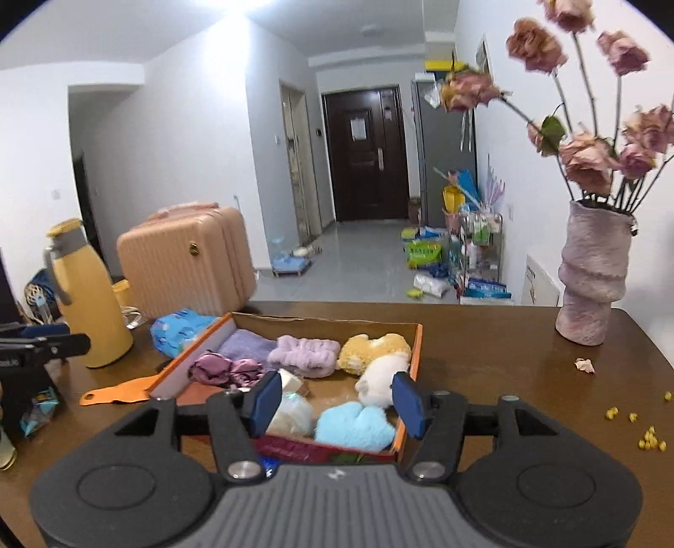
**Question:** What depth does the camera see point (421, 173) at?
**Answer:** 8.8 feet or so.

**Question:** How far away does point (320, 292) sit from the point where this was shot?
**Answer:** Its depth is about 8.4 feet.

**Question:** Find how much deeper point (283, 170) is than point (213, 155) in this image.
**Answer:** That's about 1.9 feet.

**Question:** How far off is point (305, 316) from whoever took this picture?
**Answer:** 2.1 feet from the camera.

